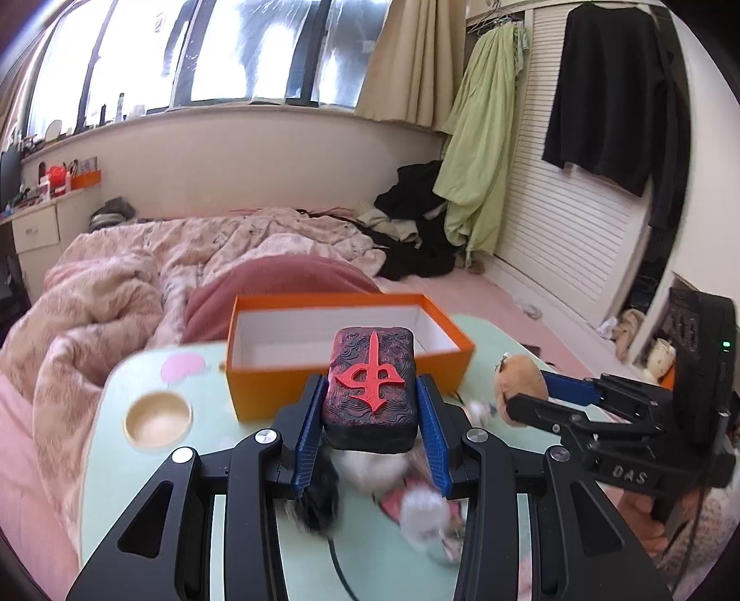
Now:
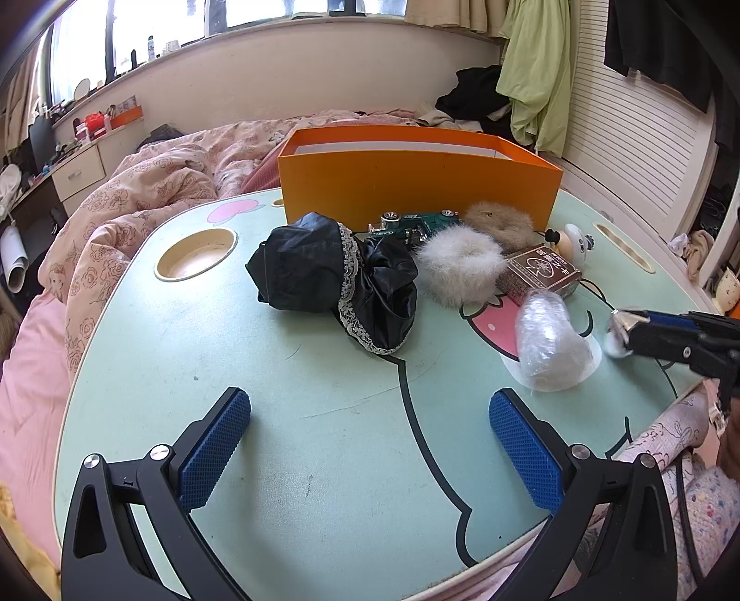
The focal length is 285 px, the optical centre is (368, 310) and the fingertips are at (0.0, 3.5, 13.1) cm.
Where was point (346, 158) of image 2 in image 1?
[282, 374]
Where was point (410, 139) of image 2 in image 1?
[340, 307]
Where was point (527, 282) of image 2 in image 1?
[423, 472]
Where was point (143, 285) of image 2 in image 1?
[117, 444]
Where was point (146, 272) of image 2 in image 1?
[117, 428]
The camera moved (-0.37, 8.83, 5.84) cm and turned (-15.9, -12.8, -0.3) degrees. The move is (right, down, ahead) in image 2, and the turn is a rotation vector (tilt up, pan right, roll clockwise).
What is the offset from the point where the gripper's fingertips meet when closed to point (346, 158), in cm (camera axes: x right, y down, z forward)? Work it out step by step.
Same point in image 1: (282, 374)
Lens distortion: too large to triangulate
Depth by eye ≈ 17.1 cm
Right of the camera ≈ -1.5 cm
Down from the camera ≈ -10.2 cm
From the fingertips = (right, down, depth) − fingertips = (-1.5, -10.2, 17.1) − (0.0, 3.5, 13.1) = (-1.5, -13.7, 4.0) cm
Would the fingertips close on that exact spot? no
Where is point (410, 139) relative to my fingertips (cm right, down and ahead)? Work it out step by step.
Same point in image 1: (340, 307)
Lens distortion: too large to triangulate
Depth by eye ≈ 27.2 cm
Right of the camera ≈ 4.6 cm
Down from the camera ≈ -18.8 cm
From the fingertips = (right, down, depth) − fingertips = (4.6, -18.8, 27.2) − (0.0, 3.5, 13.1) = (4.6, -22.3, 14.1) cm
Would the fingertips close on that exact spot? no
